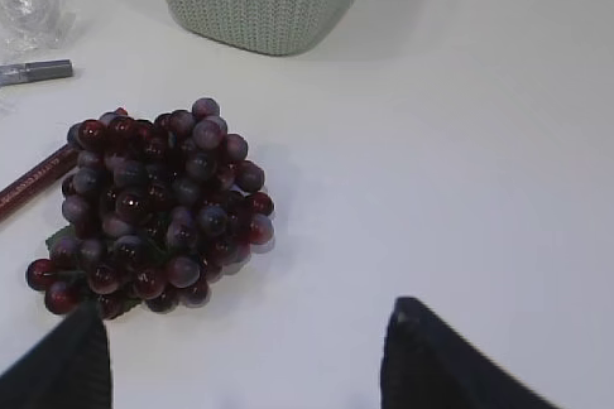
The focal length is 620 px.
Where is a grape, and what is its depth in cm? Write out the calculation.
Location: (152, 211)
Edges: (132, 116), (159, 312)
Size in pixels = sqrt((159 - 132)^2 + (312 - 116)^2) = 198 px
Real size: about 11.7 cm
Depth = focal length * real size / size in pixels = 620 * 11.7 / 198 = 36.6 cm
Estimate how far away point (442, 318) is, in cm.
36.1
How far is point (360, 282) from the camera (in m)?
0.374
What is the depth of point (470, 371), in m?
0.089
